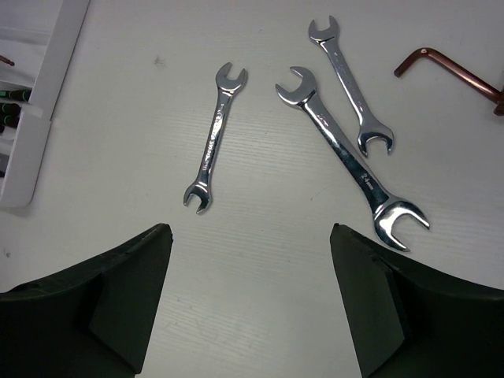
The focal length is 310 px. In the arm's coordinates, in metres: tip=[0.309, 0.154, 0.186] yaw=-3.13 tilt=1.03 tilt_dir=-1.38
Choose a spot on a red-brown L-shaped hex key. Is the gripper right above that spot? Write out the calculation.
Red-brown L-shaped hex key: at (496, 96)
Going straight down, the gripper lands at: (304, 233)
Offset right in the picture ≈ 0.180 m
Offset up in the picture ≈ 0.122 m
Picture right, in the arm's axes = (cos(yaw), sin(yaw)) = (cos(-3.13), sin(-3.13)) = (-1.000, -0.012)
Picture up, in the arm's axes = (-sin(yaw), cos(yaw)) = (0.012, -1.000)
Move = offset right × picture right + offset up × picture up = 0.180 × (-1.000, -0.012) + 0.122 × (0.012, -1.000) = (-0.179, -0.124) m
New position = tip + move = (0.309, 0.154) + (-0.179, -0.124) = (0.130, 0.030) m
Distance to move = √((-0.179)² + (-0.124)²) = 0.218 m
Lined up (within 0.02 m)? 0.218 ≥ 0.02, so no
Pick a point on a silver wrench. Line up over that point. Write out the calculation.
Silver wrench: at (373, 129)
Going straight down, the gripper lands at: (304, 233)
Offset right in the picture ≈ 0.073 m
Offset up in the picture ≈ 0.102 m
Picture right, in the arm's axes = (cos(yaw), sin(yaw)) = (cos(-3.13), sin(-3.13)) = (-1.000, -0.012)
Picture up, in the arm's axes = (-sin(yaw), cos(yaw)) = (0.012, -1.000)
Move = offset right × picture right + offset up × picture up = 0.073 × (-1.000, -0.012) + 0.102 × (0.012, -1.000) = (-0.072, -0.103) m
New position = tip + move = (0.309, 0.154) + (-0.072, -0.103) = (0.237, 0.051) m
Distance to move = √((-0.072)² + (-0.103)²) = 0.126 m
Lined up before moving (within 0.02 m)? 0.126 ≥ 0.02, so no
